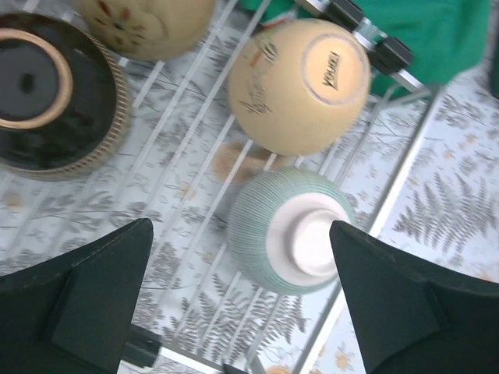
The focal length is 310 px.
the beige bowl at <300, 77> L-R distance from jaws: 1.5 inches to the right
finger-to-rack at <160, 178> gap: 6.2 inches
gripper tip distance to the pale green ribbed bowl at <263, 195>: 2.9 inches
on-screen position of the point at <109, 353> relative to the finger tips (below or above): below
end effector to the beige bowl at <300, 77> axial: 4.1 inches
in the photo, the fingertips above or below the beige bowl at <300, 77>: below
